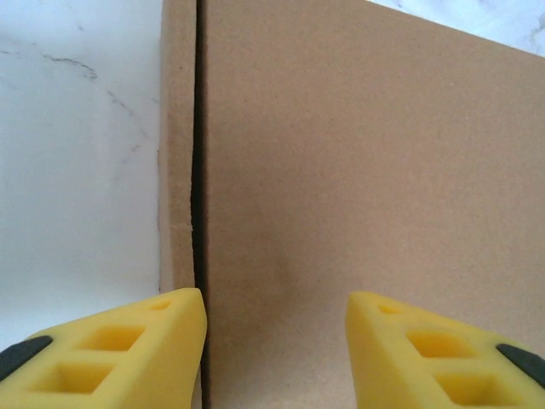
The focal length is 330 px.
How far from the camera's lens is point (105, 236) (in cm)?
13.0

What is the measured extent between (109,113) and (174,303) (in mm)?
90

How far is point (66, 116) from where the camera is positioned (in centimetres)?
12.7

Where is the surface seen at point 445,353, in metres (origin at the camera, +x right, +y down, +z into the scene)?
(0.037, 0.032, 0.069)

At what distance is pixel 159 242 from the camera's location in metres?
0.139

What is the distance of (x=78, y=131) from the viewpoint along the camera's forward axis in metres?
0.128

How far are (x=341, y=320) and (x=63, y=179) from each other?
0.123m

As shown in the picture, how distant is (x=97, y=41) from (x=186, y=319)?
11.7 centimetres

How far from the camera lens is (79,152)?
0.128 meters

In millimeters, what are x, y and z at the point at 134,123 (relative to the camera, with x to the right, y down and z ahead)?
(-57, -33, 137)

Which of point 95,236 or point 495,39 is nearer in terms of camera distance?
point 95,236

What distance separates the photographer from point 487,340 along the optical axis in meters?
0.065

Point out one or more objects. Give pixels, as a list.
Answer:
- lid (366,188)
- side wall (178,153)

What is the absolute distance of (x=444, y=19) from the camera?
21.7 centimetres

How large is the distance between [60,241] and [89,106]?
5.4 centimetres

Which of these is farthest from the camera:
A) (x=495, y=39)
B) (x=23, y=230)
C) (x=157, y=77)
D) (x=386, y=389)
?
(x=495, y=39)

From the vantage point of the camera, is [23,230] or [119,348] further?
[23,230]

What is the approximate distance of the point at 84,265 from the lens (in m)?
0.127
